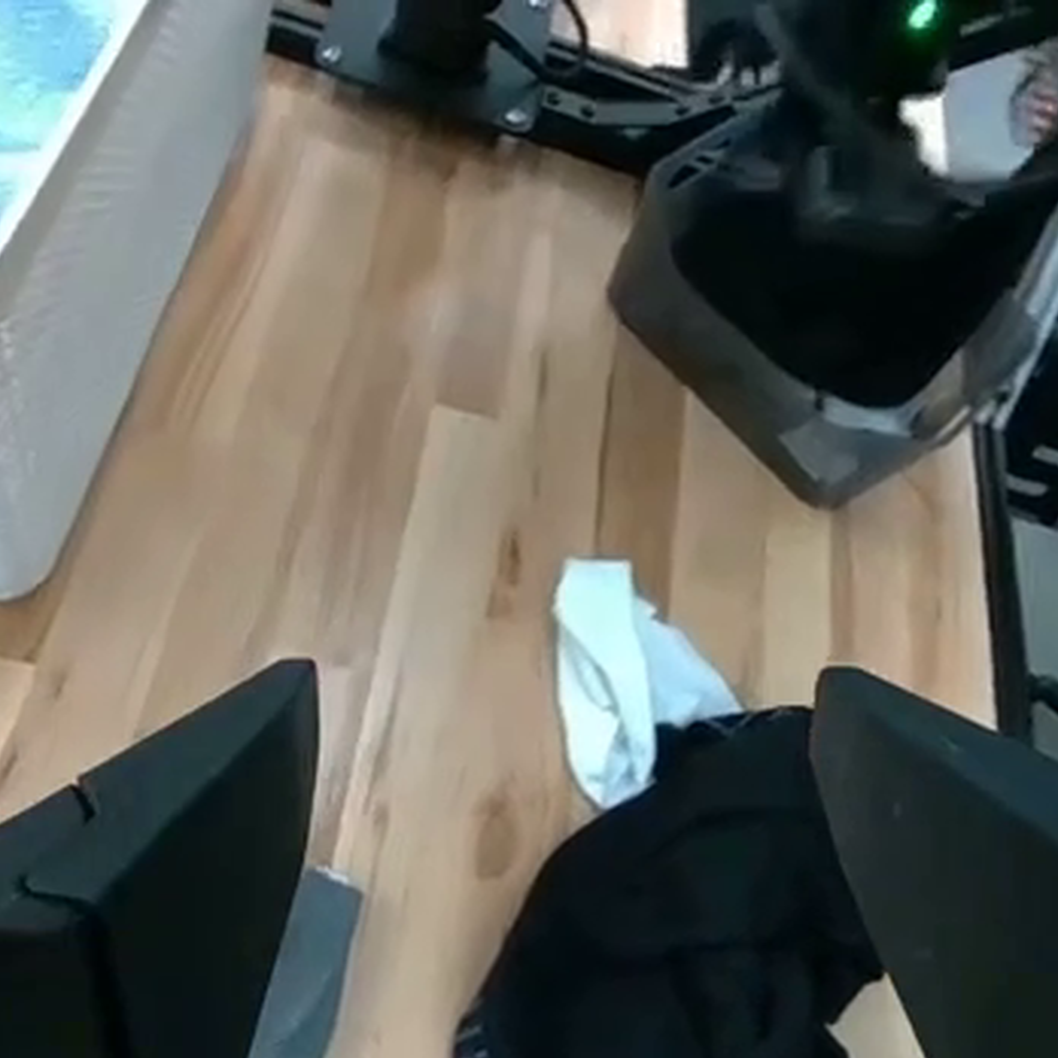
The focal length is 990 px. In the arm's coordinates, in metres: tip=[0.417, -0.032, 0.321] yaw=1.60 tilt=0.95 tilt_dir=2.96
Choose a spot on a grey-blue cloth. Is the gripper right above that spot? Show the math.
Grey-blue cloth: at (299, 980)
Spot straight below the gripper: (282, 1042)
Error right in the picture: about 0.005 m
Error up in the picture: about 0.020 m
Picture right, in the arm's axes = (cos(yaw), sin(yaw)) = (cos(1.60), sin(1.60)) = (-0.029, 1.000)
Picture up, in the arm's axes = (-sin(yaw), cos(yaw)) = (-1.000, -0.029)
Move = error right * picture right + error up * picture up = 0.005 * (-0.029, 1.000) + 0.020 * (-1.000, -0.029) = (-0.020, 0.004) m
New position = tip + move = (0.417, -0.032) + (-0.020, 0.004) = (0.397, -0.028) m
Length of the move = sqrt((-0.020)^2 + 0.004^2) = 0.02040 m
Lined up (within 0.02 m)? 0.02040 >= 0.02, so no
